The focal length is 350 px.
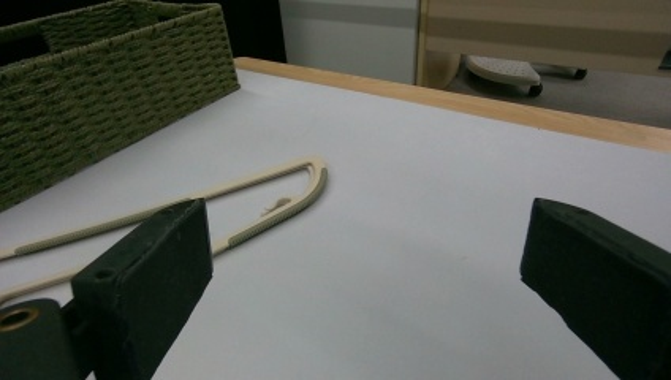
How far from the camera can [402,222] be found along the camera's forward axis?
0.291 metres

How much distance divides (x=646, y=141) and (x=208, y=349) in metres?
0.475

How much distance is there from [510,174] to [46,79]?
1.546 feet

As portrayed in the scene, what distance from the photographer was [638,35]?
3.473ft

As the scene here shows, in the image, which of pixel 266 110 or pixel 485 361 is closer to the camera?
pixel 485 361

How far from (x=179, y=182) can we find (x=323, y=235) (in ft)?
0.587

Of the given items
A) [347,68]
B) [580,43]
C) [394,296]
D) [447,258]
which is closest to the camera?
[394,296]

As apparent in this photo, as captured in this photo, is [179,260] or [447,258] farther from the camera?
[447,258]

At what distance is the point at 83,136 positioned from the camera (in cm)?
38.8

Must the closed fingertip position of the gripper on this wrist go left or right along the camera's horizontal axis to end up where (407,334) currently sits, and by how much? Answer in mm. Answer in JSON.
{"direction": "right", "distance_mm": 37}

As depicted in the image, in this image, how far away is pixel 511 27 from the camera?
124.1 centimetres

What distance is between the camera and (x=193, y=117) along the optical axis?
482mm

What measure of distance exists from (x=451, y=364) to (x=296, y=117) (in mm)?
344

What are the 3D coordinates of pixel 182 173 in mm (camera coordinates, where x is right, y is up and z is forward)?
(-168, 18, 378)

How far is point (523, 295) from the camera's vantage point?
229 millimetres

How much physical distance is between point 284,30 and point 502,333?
1717 mm

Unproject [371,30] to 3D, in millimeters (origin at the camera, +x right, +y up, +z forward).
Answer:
(155, 682, 1475)

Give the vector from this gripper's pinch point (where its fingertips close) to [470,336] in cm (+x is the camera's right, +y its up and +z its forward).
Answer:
(7.5, -8.4, 9.9)

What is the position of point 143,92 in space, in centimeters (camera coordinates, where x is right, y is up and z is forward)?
(-24.0, 12.1, 42.8)

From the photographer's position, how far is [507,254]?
25.7cm

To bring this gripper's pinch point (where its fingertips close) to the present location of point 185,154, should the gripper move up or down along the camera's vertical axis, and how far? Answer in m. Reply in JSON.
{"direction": "up", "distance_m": 0.048}

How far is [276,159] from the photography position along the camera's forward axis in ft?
1.260

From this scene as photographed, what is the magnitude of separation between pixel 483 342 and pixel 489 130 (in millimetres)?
257

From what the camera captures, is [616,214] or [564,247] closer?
[564,247]

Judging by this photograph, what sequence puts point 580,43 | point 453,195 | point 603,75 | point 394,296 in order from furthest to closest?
1. point 603,75
2. point 580,43
3. point 453,195
4. point 394,296

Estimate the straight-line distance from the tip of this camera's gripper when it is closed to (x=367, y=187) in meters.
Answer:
0.220

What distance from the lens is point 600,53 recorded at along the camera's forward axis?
1137 millimetres
